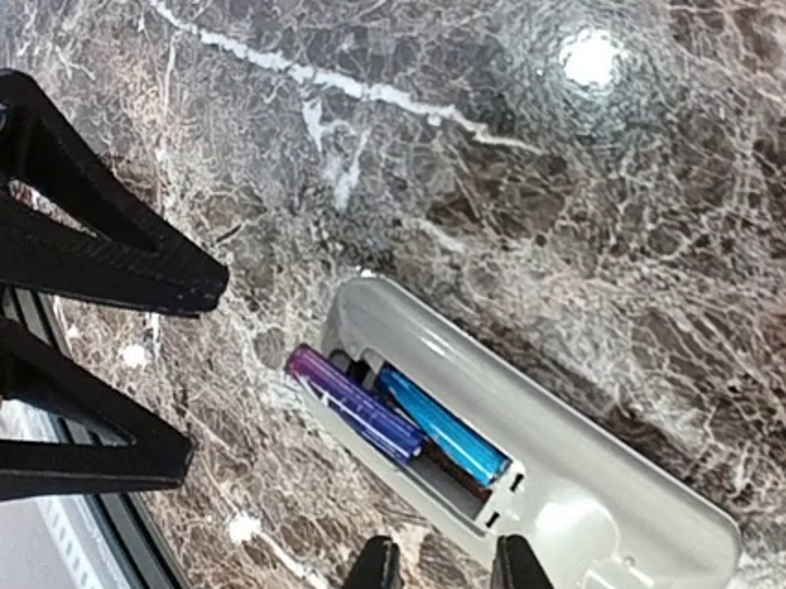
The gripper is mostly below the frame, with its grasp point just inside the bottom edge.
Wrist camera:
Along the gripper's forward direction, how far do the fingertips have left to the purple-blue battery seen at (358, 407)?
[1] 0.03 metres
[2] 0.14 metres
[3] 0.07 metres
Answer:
[3]
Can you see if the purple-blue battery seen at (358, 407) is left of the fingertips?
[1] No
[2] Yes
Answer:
[2]
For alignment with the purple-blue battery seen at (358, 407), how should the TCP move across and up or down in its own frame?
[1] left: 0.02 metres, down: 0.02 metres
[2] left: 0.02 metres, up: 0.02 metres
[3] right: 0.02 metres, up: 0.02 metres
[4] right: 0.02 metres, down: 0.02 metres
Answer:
[1]
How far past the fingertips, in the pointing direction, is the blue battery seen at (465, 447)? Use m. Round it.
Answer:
0.05 metres
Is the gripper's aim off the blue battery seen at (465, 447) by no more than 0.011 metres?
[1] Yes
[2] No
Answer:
[2]
